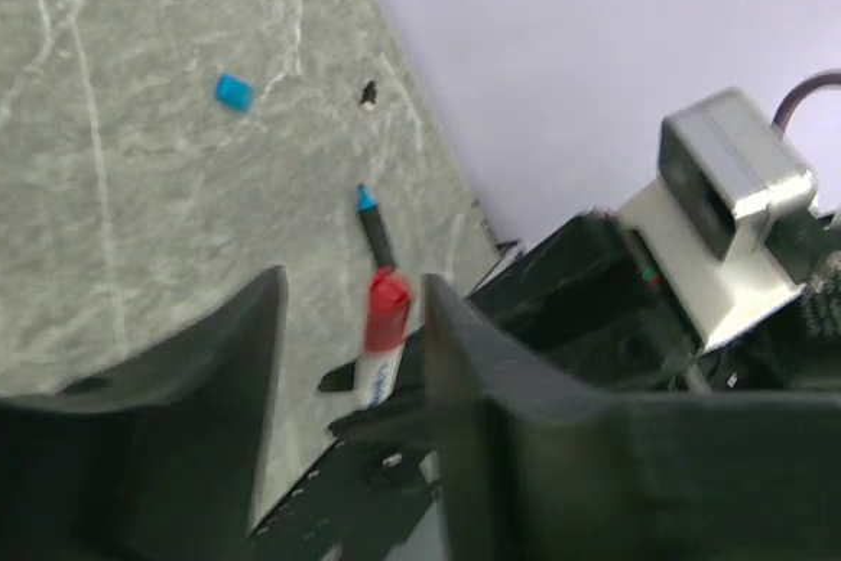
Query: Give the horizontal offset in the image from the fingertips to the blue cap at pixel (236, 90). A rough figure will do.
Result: 5 in to the left
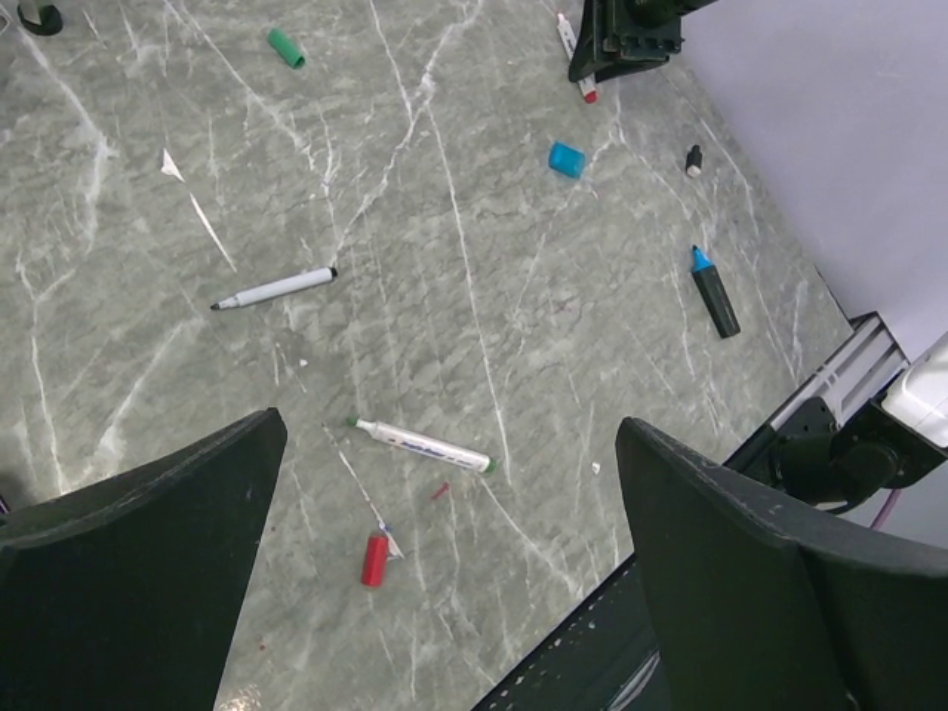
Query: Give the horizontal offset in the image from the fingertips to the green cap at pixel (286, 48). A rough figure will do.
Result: 6 in to the left
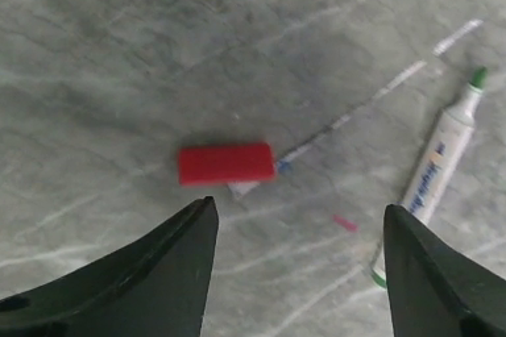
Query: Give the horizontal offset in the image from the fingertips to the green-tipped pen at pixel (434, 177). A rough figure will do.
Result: 2 in to the right
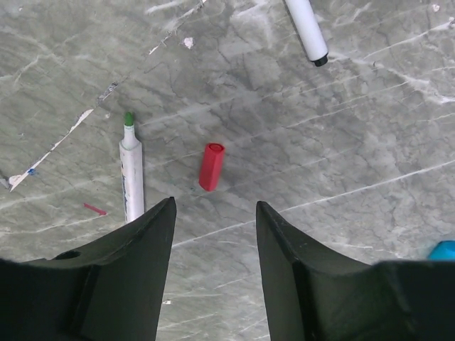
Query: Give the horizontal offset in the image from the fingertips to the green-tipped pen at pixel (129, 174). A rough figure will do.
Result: 2 in to the left
